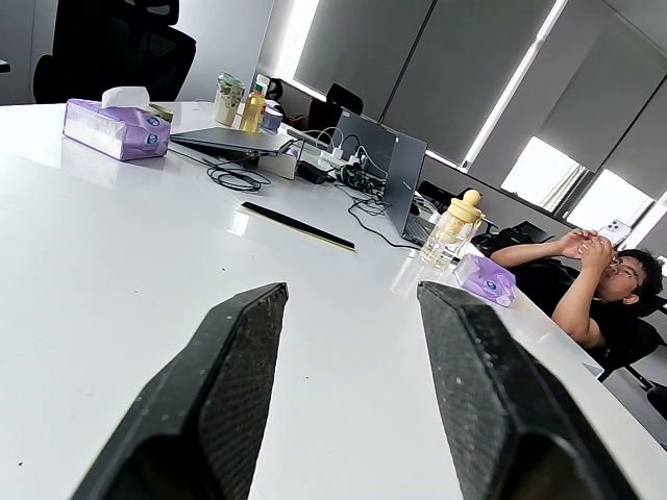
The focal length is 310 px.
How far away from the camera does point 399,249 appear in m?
0.74

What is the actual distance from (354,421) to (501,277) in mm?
564

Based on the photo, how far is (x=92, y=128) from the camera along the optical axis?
1.562ft

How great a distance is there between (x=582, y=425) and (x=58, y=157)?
589mm

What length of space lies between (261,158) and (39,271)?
62.5cm

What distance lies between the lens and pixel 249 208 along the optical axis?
555 millimetres

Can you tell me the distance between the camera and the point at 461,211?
692 millimetres

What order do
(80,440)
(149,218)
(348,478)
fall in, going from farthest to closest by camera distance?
(149,218), (348,478), (80,440)

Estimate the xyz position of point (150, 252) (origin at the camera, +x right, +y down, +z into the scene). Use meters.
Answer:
(-0.205, -0.019, 0.335)

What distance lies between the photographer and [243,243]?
44.0 cm

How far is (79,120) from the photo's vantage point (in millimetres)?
473

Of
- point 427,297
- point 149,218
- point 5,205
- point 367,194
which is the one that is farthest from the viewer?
point 367,194

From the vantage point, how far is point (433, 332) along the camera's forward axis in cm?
8.8

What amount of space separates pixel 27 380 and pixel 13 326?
0.05 metres

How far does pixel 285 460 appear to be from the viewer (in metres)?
0.21

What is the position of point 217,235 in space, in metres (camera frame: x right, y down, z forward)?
(-0.173, -0.047, 0.427)

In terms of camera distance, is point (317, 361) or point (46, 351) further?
point (317, 361)

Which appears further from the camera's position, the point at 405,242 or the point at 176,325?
the point at 405,242

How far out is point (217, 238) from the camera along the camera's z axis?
421mm

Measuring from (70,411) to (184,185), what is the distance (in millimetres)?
418

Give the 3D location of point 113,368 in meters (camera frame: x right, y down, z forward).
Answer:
(-0.156, 0.066, 0.214)

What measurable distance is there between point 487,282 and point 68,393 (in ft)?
2.27

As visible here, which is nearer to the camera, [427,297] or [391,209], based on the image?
[427,297]
